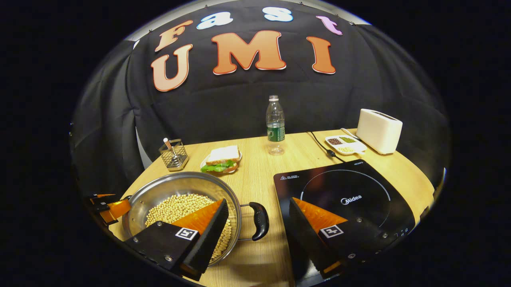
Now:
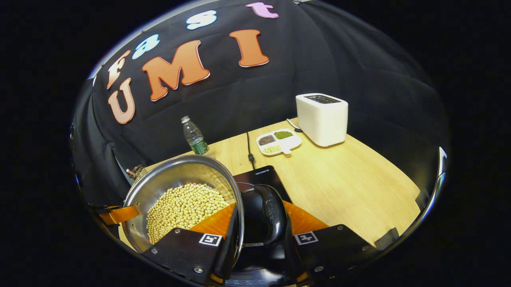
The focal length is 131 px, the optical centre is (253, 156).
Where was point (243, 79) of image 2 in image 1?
[312, 81]
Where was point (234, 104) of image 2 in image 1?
[300, 102]
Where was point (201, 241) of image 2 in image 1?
on the gripper
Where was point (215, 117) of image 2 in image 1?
hidden
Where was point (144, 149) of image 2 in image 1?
[177, 127]
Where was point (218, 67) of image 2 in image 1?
[293, 63]
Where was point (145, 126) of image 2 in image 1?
[191, 100]
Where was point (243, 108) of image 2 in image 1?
[306, 108]
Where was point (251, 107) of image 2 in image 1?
[313, 109]
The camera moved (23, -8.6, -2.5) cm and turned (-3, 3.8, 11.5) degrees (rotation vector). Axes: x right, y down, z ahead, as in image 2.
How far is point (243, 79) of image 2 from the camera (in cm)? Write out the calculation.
In image 1: (312, 81)
Lens distortion: too large to triangulate
Depth by eye ≈ 54.2 cm
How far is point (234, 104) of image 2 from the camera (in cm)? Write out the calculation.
In image 1: (300, 102)
Lens distortion: too large to triangulate
Depth by eye ≈ 62.3 cm
